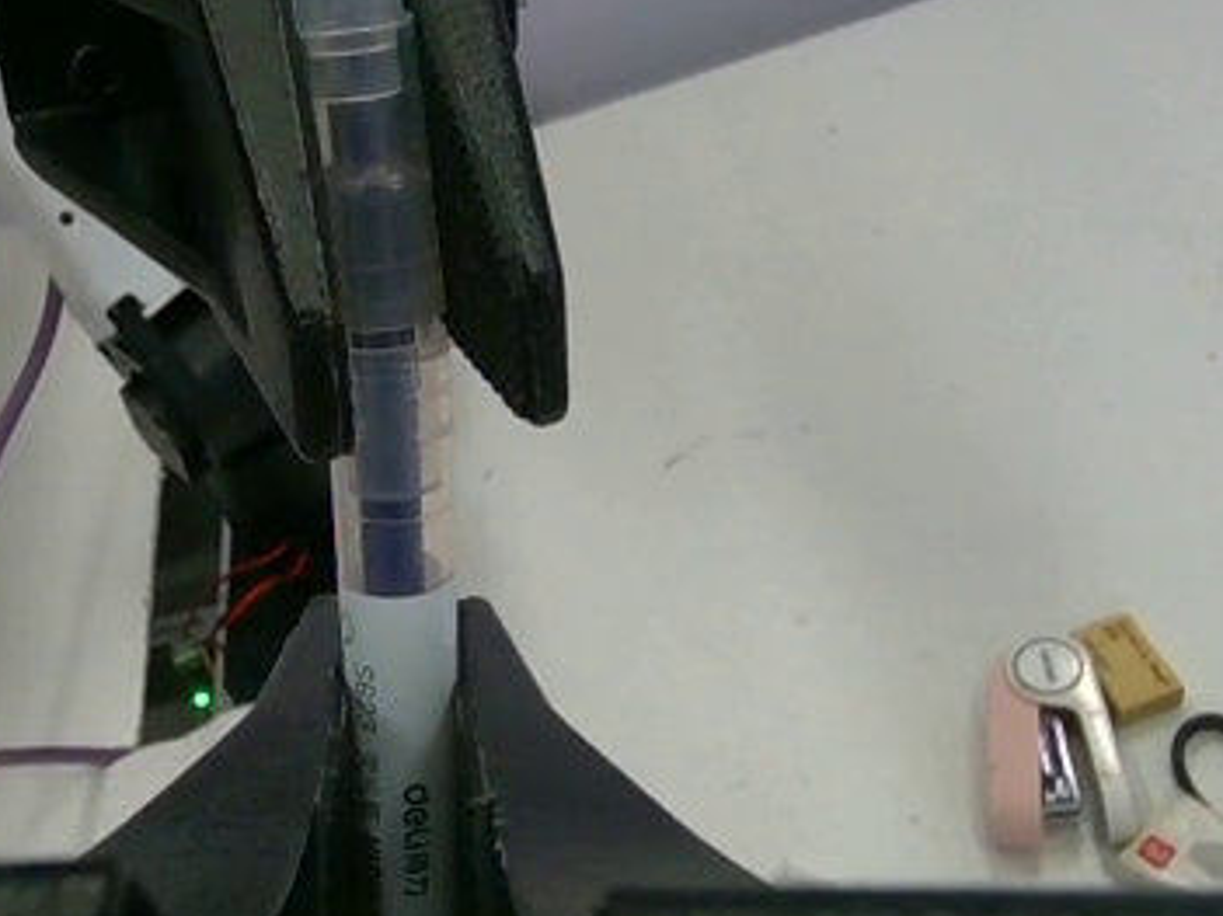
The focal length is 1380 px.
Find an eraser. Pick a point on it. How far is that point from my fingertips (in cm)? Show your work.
Where the fingertips would meet: at (411, 593), depth ~ 14.9 cm
Eraser: at (1144, 687), depth ~ 43.4 cm
Ahead = object depth - fingertip depth = 43.4 - 14.9 = 28.5 cm
Right of the fingertips ~ 23.1 cm
Down from the fingertips ~ 6.5 cm
Total distance = sqrt(ahead**2 + right**2 + down**2) = sqrt(28.5**2 + 23.1**2 + 6.5**2) = 37.3 cm
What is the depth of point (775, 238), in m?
0.64
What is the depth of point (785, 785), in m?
0.47
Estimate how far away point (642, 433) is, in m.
0.59
